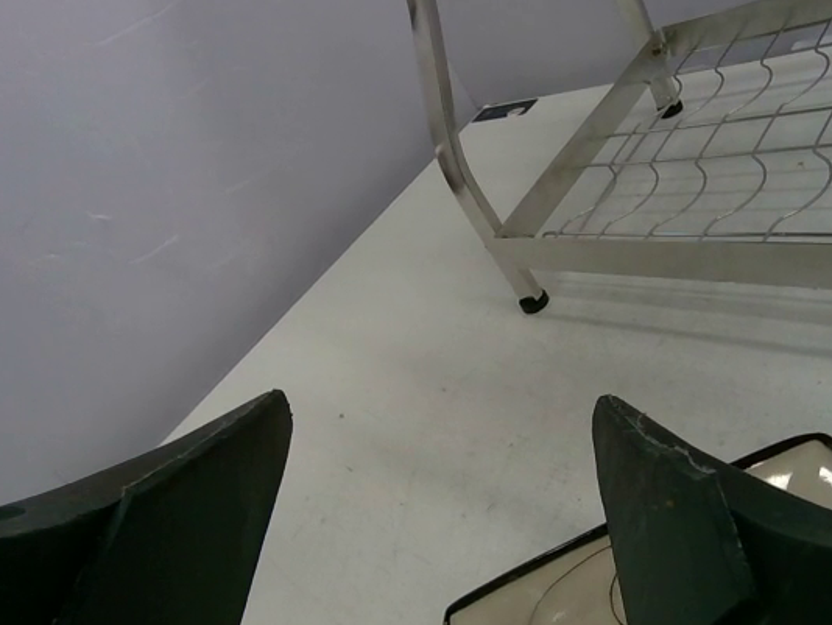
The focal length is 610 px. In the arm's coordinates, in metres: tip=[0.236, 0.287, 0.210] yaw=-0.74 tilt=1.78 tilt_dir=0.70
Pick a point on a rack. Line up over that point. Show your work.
Rack: pixel (773, 142)
Where the gripper would land: below the image
Gap right in the image ≈ 0.184 m
Gap up in the image ≈ 0.367 m
Image right, in the arm's axes = (cos(yaw), sin(yaw)) = (cos(-0.74), sin(-0.74)) = (0.738, -0.674)
Image up, in the arm's axes = (-sin(yaw), cos(yaw)) = (0.674, 0.738)
Move = gap right * image right + gap up * image up = 0.184 * (0.738, -0.674) + 0.367 * (0.674, 0.738) = (0.383, 0.147) m
Target = tip + move = (0.236, 0.287) + (0.383, 0.147) = (0.619, 0.434) m
Length of the move = sqrt(0.383^2 + 0.147^2) = 0.410 m
Lined up to begin with (within 0.02 m)? 0.410 >= 0.02, so no
